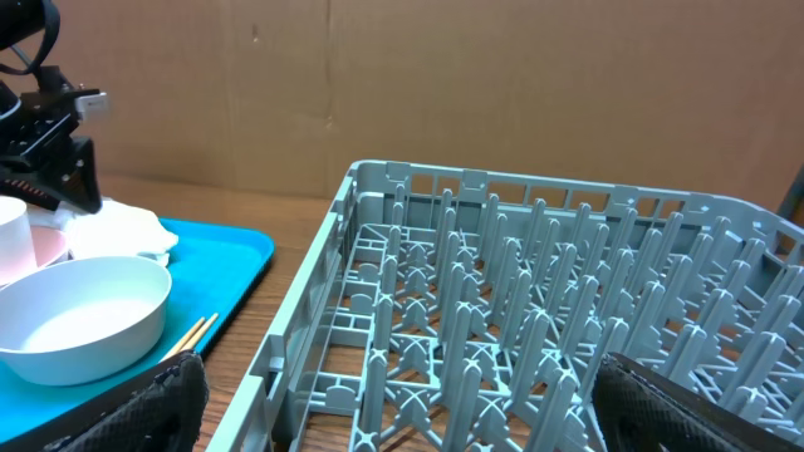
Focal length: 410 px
- x, y, z in cm of the white cup relative to the camera (x right, y down, z forward)?
= (-31.6, 2.6, 34.0)
